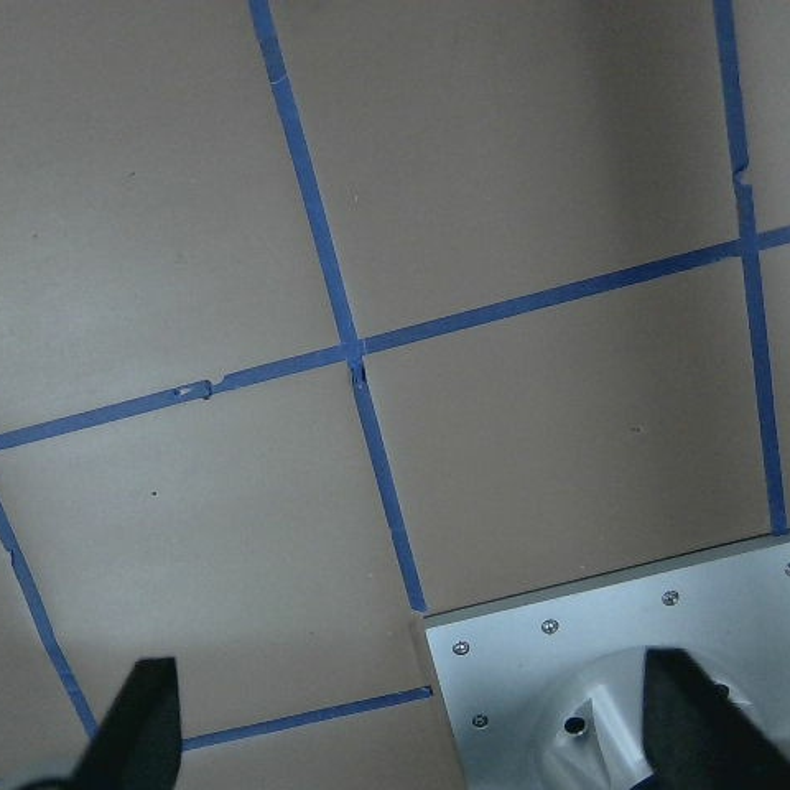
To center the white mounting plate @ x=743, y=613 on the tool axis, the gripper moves 247 millimeters right and 123 millimeters down.
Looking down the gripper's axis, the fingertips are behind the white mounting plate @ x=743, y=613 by 333 millimeters.
